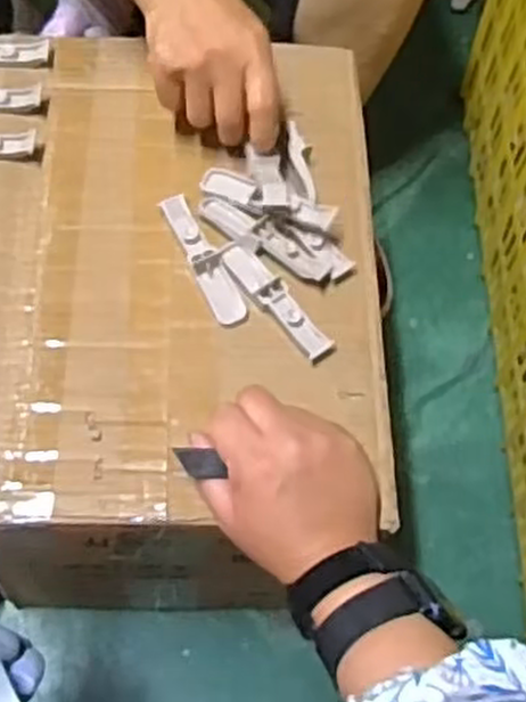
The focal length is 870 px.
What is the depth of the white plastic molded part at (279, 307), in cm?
56.8
